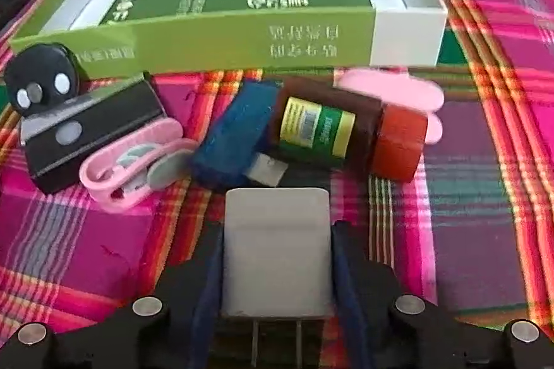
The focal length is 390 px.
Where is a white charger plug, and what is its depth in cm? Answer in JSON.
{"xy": [278, 254], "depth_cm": 10.7}
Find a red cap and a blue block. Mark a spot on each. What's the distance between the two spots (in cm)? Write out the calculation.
Red cap: at (400, 143), depth ≈ 13.0 cm
Blue block: at (235, 134), depth ≈ 15.3 cm
Offset in the image plane ≈ 5.9 cm
Depth offset = 15.3 - 13.0 = 2.3 cm
Straight-line distance = √(offset in the image plane² + depth offset²) = √(5.9² + 2.3²) = 6.3 cm
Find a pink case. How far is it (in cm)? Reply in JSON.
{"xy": [131, 169], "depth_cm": 14.0}
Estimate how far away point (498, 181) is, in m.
0.143
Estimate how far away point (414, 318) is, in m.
0.072
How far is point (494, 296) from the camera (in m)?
0.112
